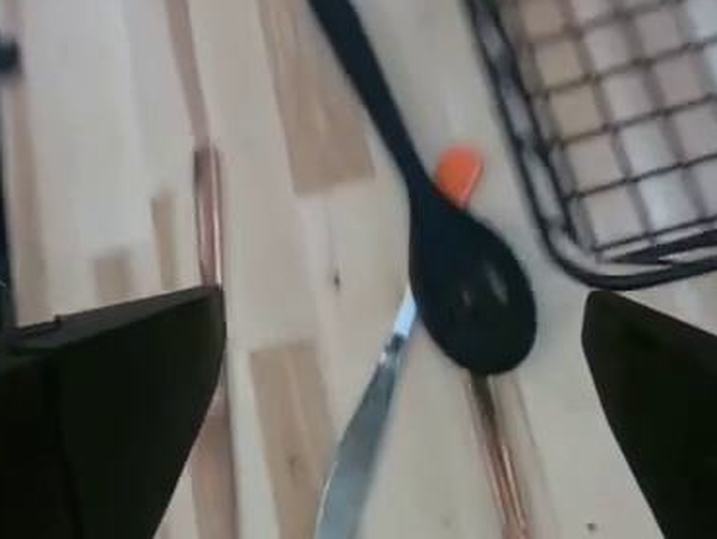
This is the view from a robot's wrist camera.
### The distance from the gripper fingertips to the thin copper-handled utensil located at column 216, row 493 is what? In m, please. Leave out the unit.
0.264

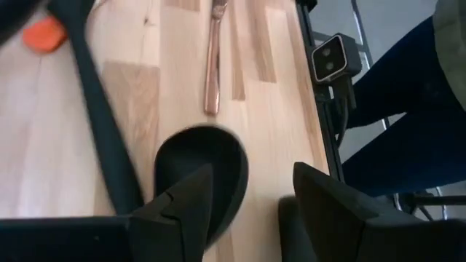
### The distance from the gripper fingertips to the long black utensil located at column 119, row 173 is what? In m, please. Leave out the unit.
0.121

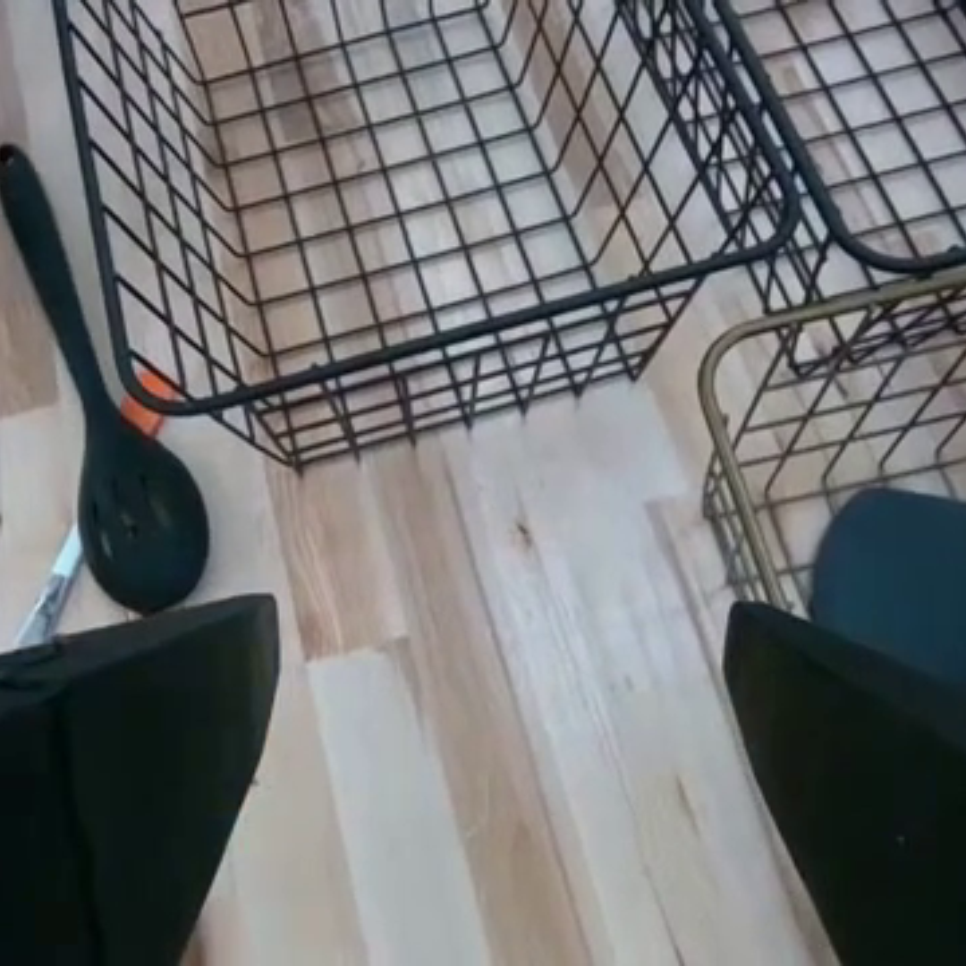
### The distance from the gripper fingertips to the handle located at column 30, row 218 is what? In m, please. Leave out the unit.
0.415

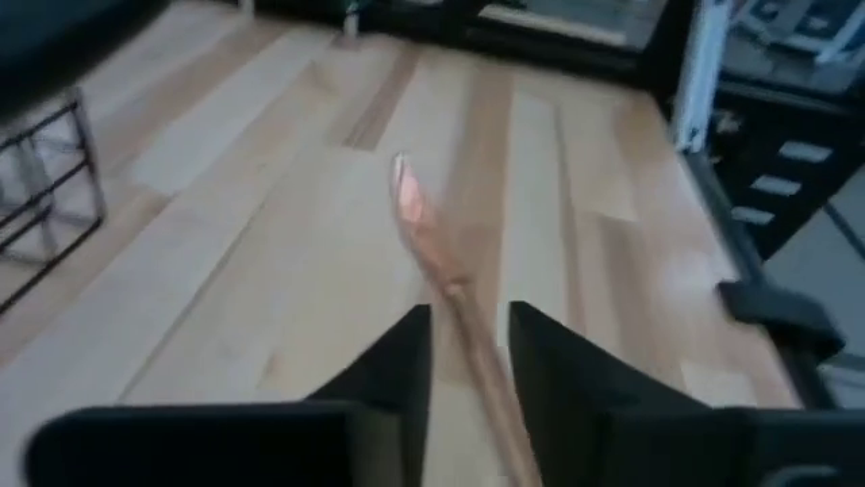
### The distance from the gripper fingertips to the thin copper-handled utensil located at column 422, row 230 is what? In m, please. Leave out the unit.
0.139

